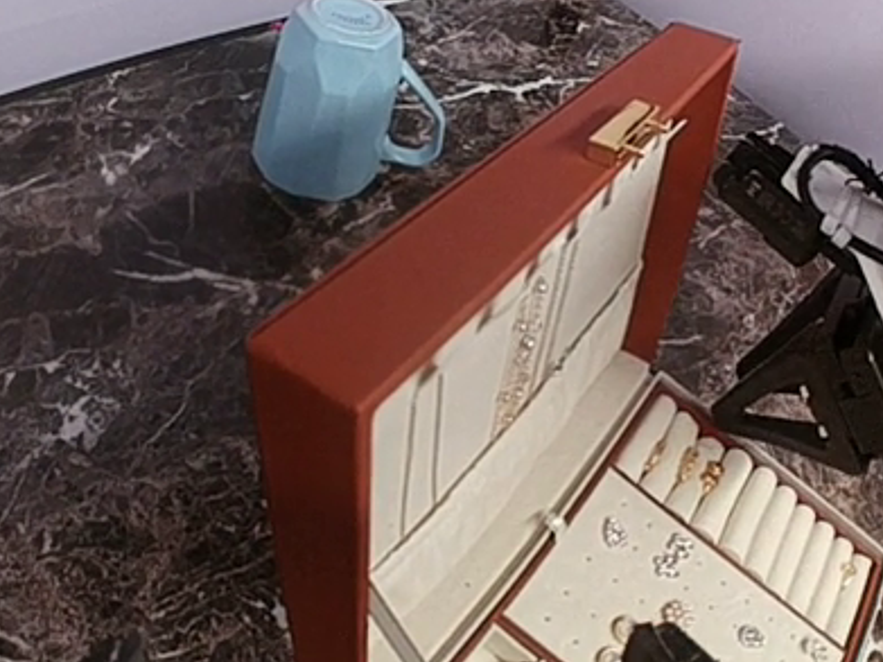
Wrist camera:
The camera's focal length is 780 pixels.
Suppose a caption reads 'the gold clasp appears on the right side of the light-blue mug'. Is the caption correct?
yes

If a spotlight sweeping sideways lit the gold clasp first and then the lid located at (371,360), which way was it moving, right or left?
left

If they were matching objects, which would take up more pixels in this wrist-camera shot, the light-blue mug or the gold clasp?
the gold clasp

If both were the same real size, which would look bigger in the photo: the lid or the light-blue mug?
the lid

